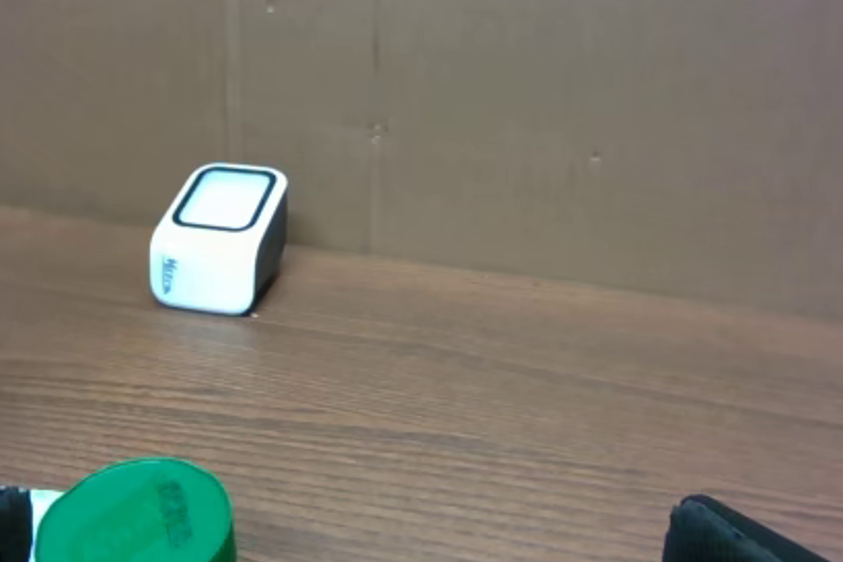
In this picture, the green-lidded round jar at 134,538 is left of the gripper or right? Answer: left
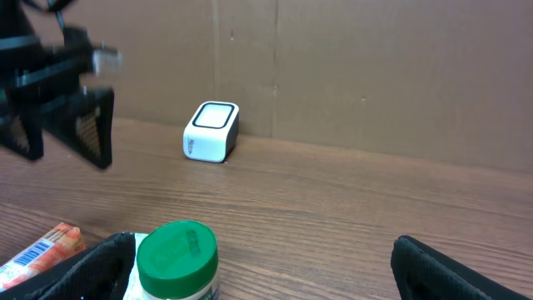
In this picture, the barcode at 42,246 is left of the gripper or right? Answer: left
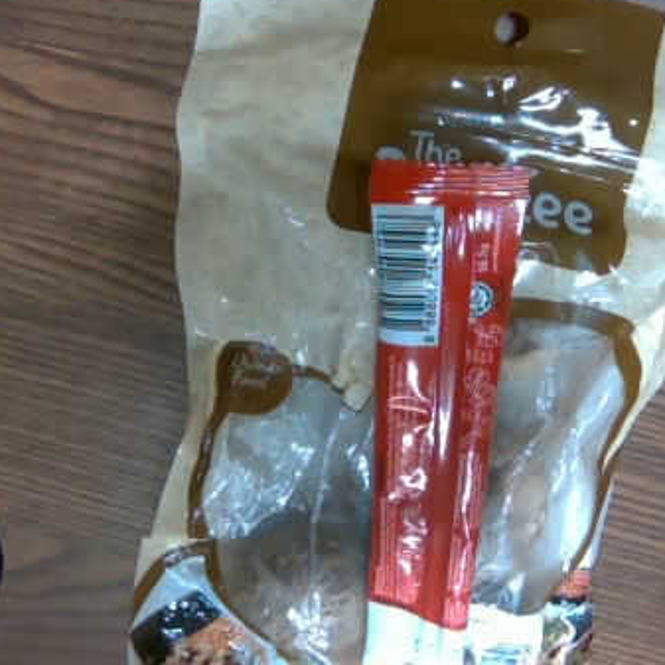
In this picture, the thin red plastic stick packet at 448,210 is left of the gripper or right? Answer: right
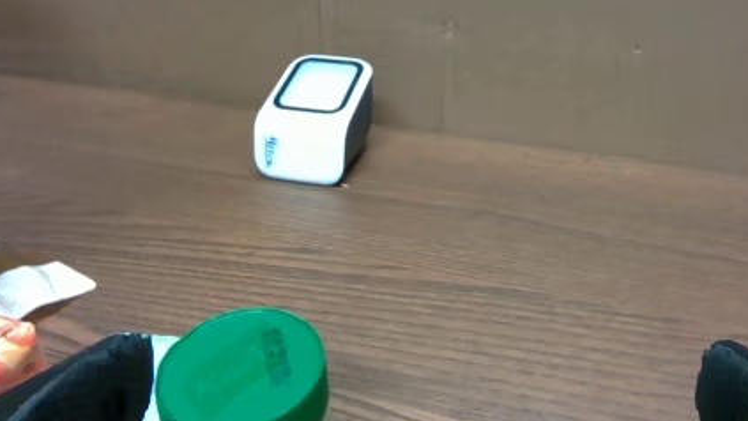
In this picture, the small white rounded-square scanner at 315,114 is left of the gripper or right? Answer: left
